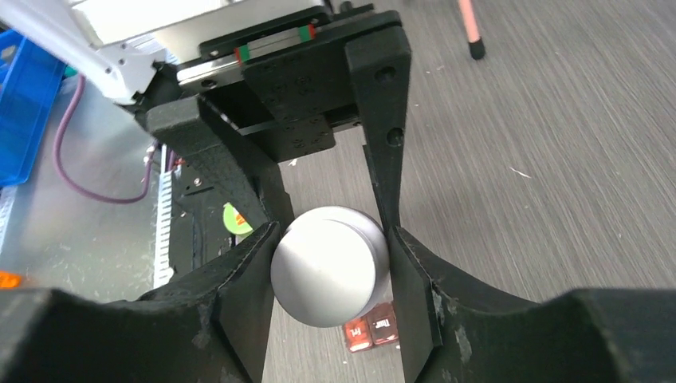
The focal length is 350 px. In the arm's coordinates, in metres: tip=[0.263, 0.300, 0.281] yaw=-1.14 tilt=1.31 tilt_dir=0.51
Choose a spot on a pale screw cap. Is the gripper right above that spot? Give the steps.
Pale screw cap: pixel (331, 263)
Going straight down, the gripper lands at: (332, 231)
Offset right in the picture ≈ 0.005 m
Offset up in the picture ≈ -0.018 m
Picture right, in the arm's axes = (cos(yaw), sin(yaw)) = (cos(-1.14), sin(-1.14)) = (0.418, -0.909)
Picture up, in the arm's axes = (-sin(yaw), cos(yaw)) = (0.909, 0.418)
Move = offset right × picture right + offset up × picture up = 0.005 × (0.418, -0.909) + (-0.018) × (0.909, 0.418) = (-0.014, -0.012) m
Goal = tip + move = (0.263, 0.300) + (-0.014, -0.012) = (0.249, 0.288) m
Distance to move = √((-0.014)² + (-0.012)²) = 0.018 m
Lined up (within 0.02 m)? 0.018 < 0.02, so yes
